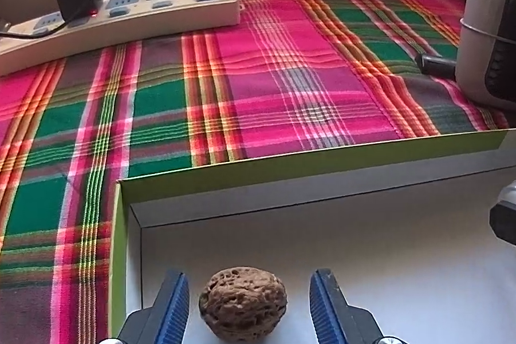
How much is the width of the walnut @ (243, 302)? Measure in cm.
3.1 centimetres

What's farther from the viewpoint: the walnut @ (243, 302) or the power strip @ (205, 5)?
the power strip

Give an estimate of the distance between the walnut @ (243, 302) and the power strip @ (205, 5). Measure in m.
0.262 metres

